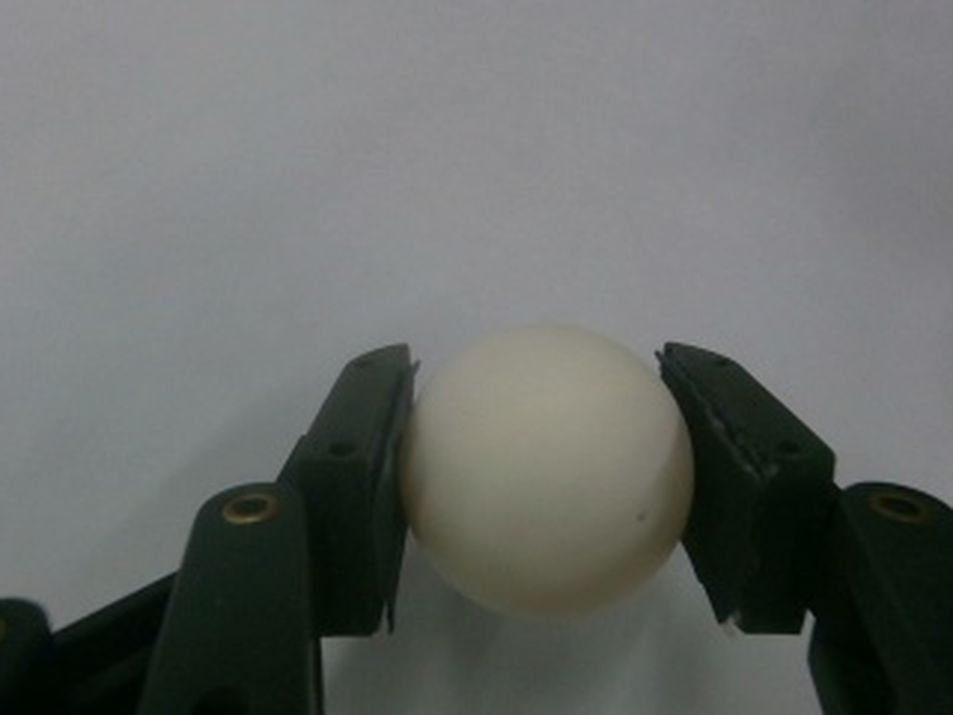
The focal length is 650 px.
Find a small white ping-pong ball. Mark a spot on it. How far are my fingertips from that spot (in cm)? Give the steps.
Where the fingertips would meet: pixel (528, 400), depth ≈ 11.4 cm
Small white ping-pong ball: pixel (546, 442), depth ≈ 6.7 cm
Ahead = object depth − fingertip depth = 6.7 − 11.4 = -4.7 cm
Right of the fingertips ≈ -0.2 cm
Down from the fingertips ≈ 0.1 cm
Straight-line distance = √(ahead² + right² + down²) = √((-4.7)² + (-0.2)² + 0.1²) = 4.7 cm
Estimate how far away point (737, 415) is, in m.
0.070
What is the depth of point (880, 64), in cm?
22.8
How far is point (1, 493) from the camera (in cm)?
11.2
